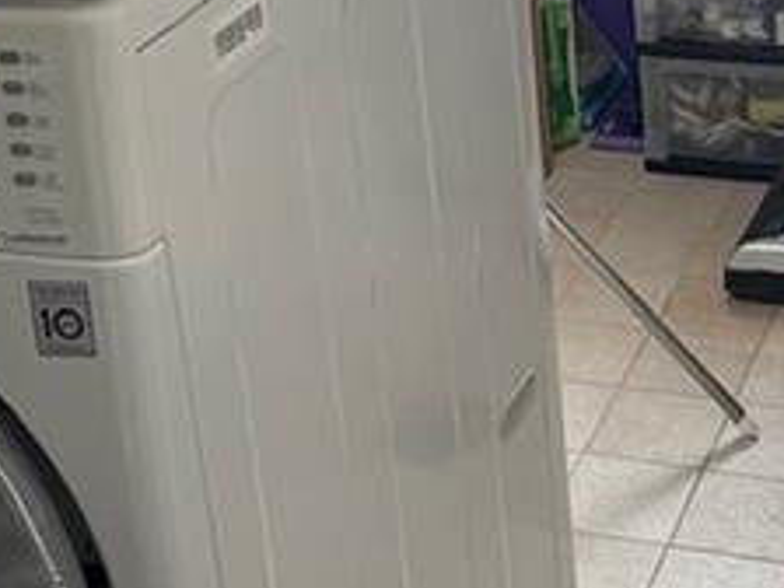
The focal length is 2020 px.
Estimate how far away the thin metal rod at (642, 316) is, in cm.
249.6
